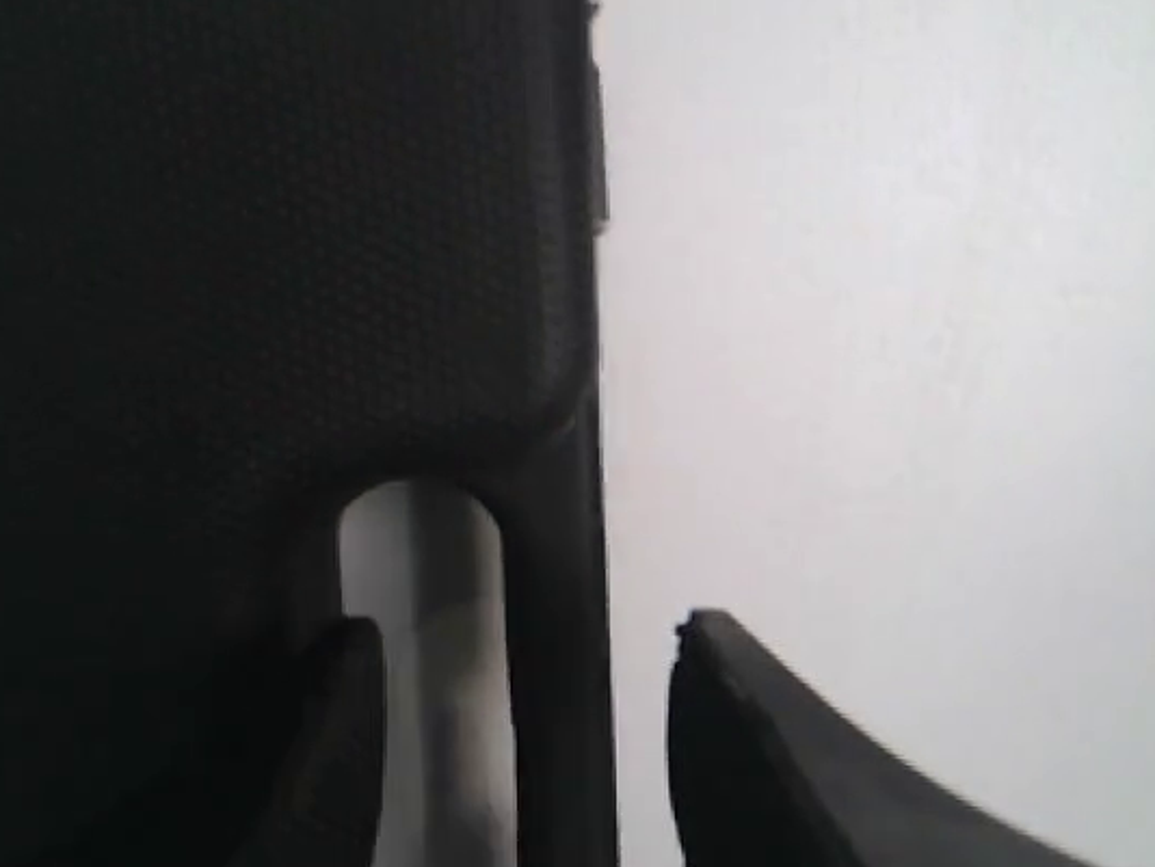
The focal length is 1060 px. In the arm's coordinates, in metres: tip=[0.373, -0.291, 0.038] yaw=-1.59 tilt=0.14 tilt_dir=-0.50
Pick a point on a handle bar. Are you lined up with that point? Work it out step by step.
Handle bar: pixel (569, 738)
Where the gripper would land: (529, 707)
Gap right in the picture ≈ 0.004 m
Gap up in the picture ≈ -0.004 m
Picture right, in the arm's axes = (cos(yaw), sin(yaw)) = (cos(-1.59), sin(-1.59)) = (-0.019, -1.000)
Picture up, in the arm's axes = (-sin(yaw), cos(yaw)) = (1.000, -0.019)
Move = gap right × picture right + gap up × picture up = 0.004 × (-0.019, -1.000) + (-0.004) × (1.000, -0.019) = (-0.004, -0.004) m
Target = tip + move = (0.373, -0.291) + (-0.004, -0.004) = (0.369, -0.295) m
Distance to move = √((-0.004)² + (-0.004)²) = 0.006 m
Lined up (within 0.02 m)? 0.006 < 0.02, so yes
